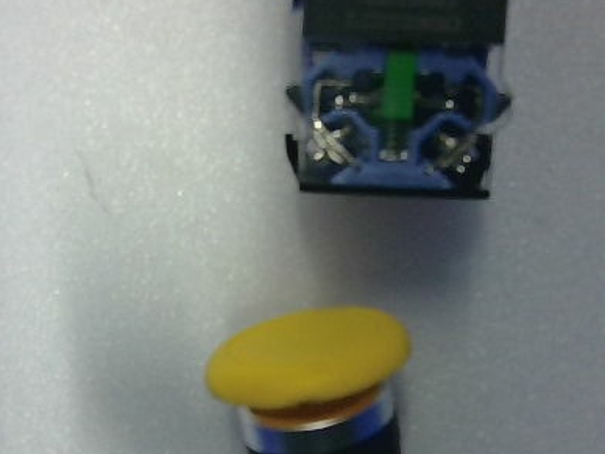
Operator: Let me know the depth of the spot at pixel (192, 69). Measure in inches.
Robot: Roughly 5.9 inches from the viewpoint.
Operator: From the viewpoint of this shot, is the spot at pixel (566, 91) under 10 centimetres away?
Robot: no
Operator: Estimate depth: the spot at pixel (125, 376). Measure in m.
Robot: Maybe 0.158 metres.
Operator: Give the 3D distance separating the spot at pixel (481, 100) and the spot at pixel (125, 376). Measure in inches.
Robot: ~3.7 inches
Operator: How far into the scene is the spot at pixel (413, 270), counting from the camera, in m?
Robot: 0.155 metres or so.
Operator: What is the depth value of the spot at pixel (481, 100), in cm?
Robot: The spot at pixel (481, 100) sits about 12.1 centimetres away.
